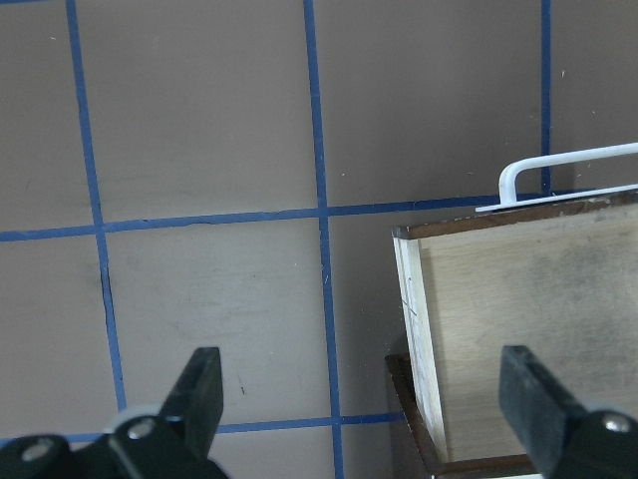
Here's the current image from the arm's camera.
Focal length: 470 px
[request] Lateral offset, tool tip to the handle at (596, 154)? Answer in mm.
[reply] 185 right
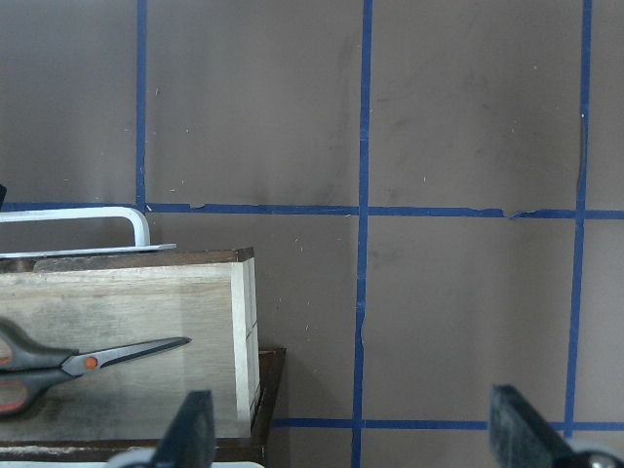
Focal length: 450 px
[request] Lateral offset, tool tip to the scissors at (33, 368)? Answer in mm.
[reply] 249 left
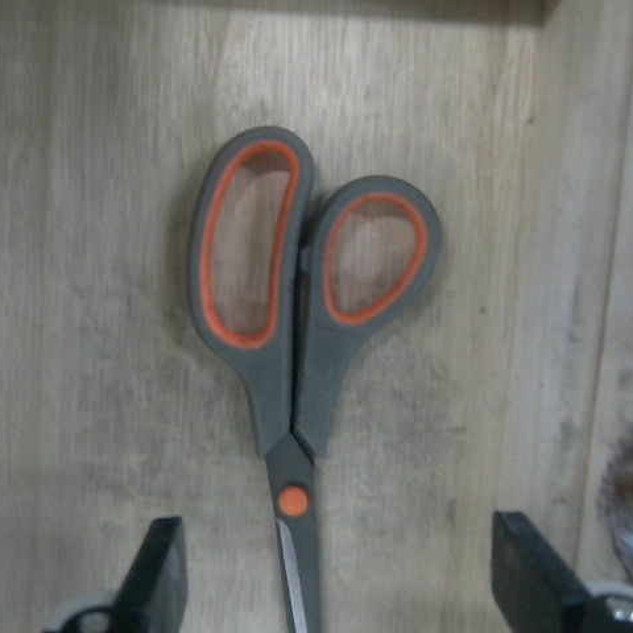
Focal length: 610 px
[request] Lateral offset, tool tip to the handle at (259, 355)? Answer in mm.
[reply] 22 left
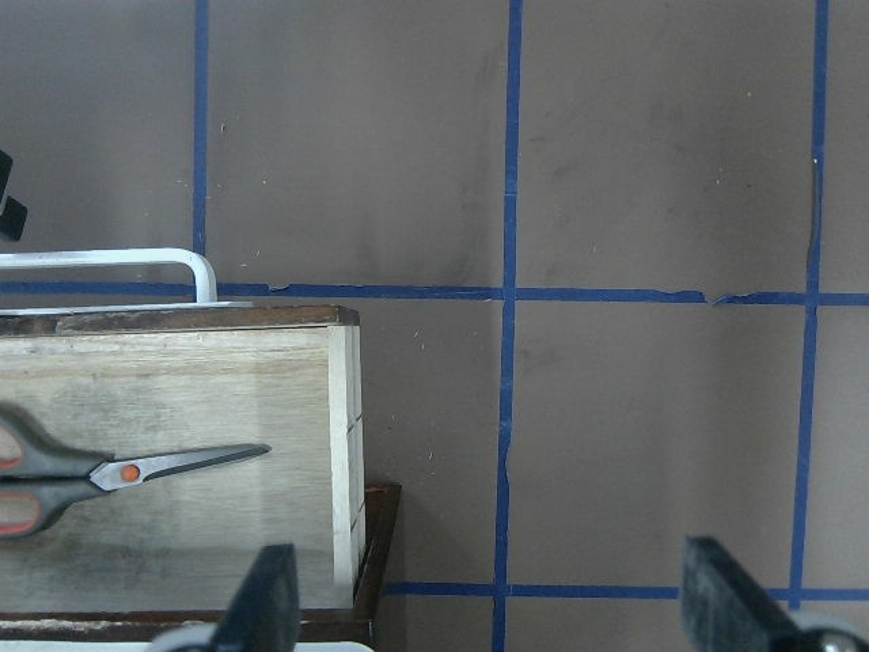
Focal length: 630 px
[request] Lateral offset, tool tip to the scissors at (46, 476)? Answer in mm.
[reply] 246 left
